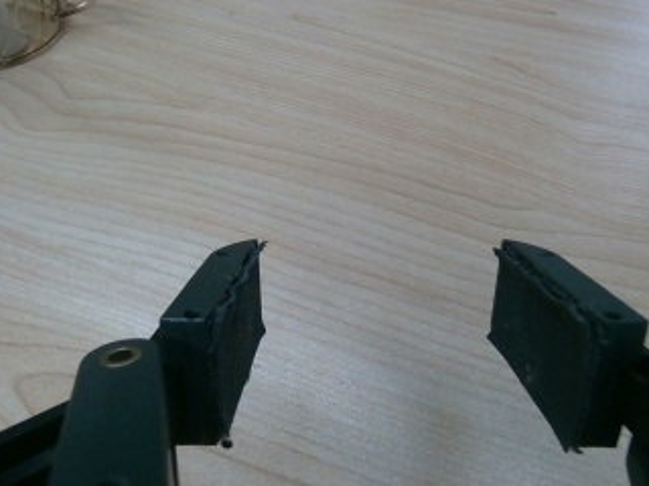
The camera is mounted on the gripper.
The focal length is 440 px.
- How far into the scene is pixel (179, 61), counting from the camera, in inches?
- I'd say 9 in.
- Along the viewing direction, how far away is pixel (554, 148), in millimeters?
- 189 mm.
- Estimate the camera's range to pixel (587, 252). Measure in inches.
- I'd estimate 6 in.
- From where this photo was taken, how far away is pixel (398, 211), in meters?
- About 0.17 m.
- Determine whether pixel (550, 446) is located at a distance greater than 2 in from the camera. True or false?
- True.
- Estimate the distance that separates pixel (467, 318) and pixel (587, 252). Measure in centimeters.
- It comes to 6 cm.
